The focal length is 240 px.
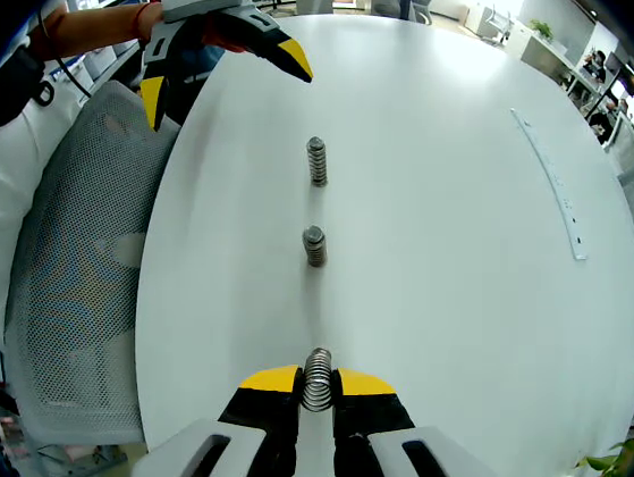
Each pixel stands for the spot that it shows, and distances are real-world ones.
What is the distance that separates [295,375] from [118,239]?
0.876 feet

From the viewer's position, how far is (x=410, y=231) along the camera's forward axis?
21.7cm

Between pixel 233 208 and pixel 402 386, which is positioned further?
pixel 233 208

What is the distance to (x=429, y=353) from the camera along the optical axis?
0.175 m

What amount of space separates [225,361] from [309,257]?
118 mm

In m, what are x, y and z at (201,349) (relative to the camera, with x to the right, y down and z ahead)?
(-0.105, 0.099, 0.184)

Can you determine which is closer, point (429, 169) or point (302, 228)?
point (302, 228)

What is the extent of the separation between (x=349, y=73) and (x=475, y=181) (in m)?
0.251

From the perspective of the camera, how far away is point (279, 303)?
197 millimetres

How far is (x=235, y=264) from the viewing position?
0.212m

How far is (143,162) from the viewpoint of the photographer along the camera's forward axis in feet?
0.816

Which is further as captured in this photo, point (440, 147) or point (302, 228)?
point (440, 147)

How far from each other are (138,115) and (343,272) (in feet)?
1.100

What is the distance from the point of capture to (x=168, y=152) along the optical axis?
11.16 inches

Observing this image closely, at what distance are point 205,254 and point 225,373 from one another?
113 millimetres

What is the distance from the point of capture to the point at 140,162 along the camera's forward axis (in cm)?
24.5

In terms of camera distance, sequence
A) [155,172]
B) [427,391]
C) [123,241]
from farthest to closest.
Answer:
[155,172] > [123,241] > [427,391]

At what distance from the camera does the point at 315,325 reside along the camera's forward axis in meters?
0.190

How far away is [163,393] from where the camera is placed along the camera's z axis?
0.543 ft

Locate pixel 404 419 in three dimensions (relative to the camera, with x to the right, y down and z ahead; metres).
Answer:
(0.029, 0.058, 0.058)

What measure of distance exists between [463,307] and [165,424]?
1.046 ft

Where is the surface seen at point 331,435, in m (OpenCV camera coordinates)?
(0.014, 0.165, 0.153)

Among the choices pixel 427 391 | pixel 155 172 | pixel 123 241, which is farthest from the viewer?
pixel 155 172
